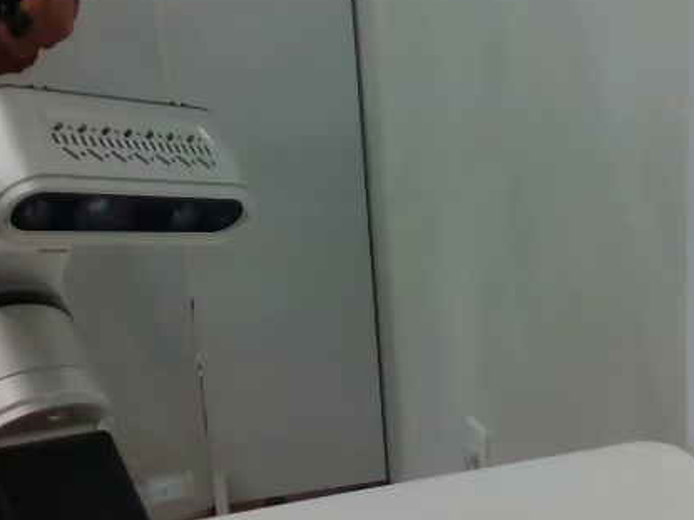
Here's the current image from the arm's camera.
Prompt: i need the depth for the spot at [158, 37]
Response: 2.16 metres

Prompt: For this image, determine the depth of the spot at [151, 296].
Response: 2.29 metres

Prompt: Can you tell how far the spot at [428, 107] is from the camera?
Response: 1.83 metres

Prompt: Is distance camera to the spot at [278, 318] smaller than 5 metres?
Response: yes

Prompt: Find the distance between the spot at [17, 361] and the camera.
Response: 0.45 metres

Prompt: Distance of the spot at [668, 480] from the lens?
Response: 0.72 metres

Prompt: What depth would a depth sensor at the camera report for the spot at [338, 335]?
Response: 2.40 metres

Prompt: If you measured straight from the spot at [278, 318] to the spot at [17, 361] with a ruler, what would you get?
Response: 1.92 metres

